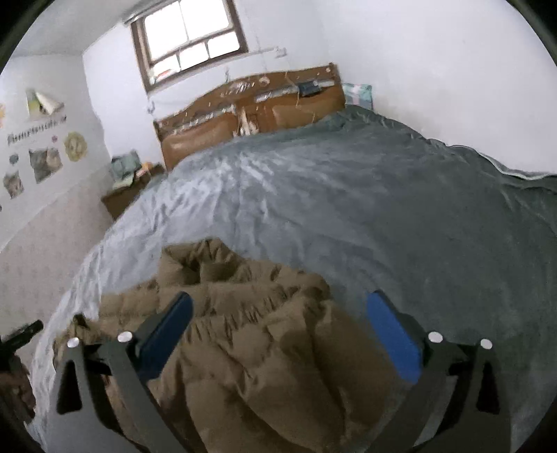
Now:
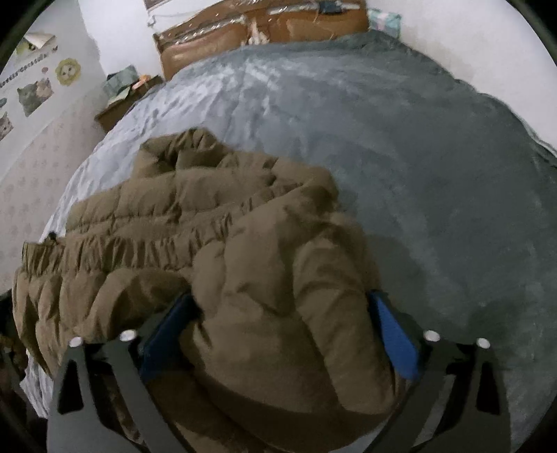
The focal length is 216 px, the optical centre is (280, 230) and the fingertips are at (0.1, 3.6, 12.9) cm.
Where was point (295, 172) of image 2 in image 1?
[296, 280]
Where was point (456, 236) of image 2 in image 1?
[428, 301]
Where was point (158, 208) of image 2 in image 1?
[197, 312]
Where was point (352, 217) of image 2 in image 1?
[342, 306]
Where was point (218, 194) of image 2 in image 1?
[243, 303]
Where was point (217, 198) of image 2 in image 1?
[243, 305]
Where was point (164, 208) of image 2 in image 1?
[203, 312]
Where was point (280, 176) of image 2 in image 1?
[285, 285]
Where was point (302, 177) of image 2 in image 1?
[301, 283]
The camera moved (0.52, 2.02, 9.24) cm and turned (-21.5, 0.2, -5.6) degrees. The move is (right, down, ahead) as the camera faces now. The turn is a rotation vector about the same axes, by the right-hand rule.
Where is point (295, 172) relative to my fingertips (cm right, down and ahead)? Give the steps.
In image 1: (296, 280)
Lens distortion: too large to triangulate
Estimated depth ≈ 22.2 cm
Right of the camera ≈ 1.6 cm
Down from the camera ≈ -6.1 cm
Offset = (right, down, depth) - fingertips = (1.6, -6.1, 22.2) - (0.1, 3.6, 12.9) = (1.5, -9.7, 9.3) cm
Would closing now pinch that exact spot? no
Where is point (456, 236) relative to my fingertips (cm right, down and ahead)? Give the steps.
In image 1: (428, 301)
Lens distortion: too large to triangulate
Estimated depth ≈ 19.4 cm
Right of the camera ≈ 21.2 cm
Down from the camera ≈ 0.7 cm
Offset = (right, down, depth) - fingertips = (21.2, 0.7, 19.4) - (0.1, 3.6, 12.9) = (21.1, -2.9, 6.5) cm
Would closing now pinch that exact spot? no
